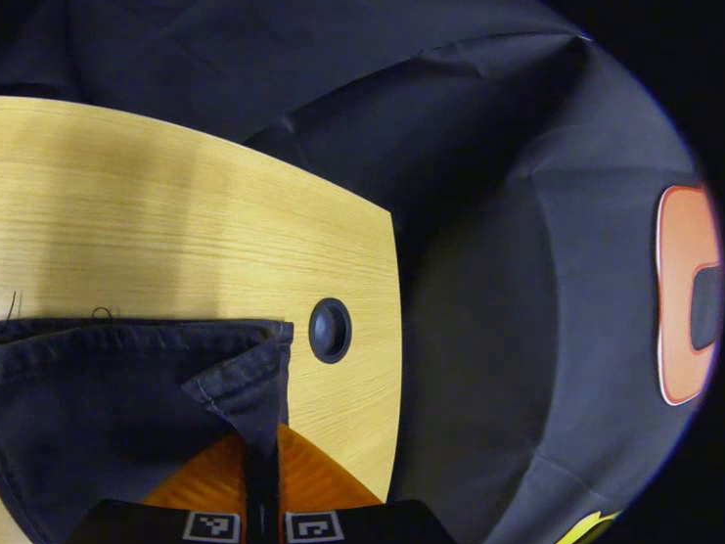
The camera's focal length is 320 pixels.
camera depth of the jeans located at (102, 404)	8.4 centimetres
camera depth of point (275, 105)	41.3 centimetres
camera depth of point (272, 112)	42.3 centimetres
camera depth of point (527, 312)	28.3 centimetres
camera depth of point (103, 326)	9.6 centimetres
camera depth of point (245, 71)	36.0 centimetres
